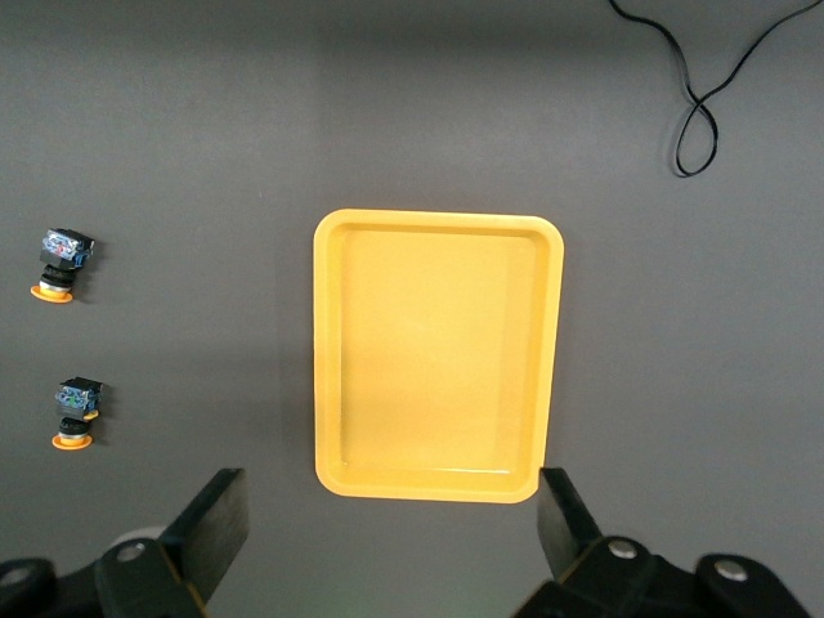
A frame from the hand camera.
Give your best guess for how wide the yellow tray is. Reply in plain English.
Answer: The yellow tray is roughly 26.4 cm across.
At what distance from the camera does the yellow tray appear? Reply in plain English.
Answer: From the viewpoint of this photo, the yellow tray is 56.6 cm away.
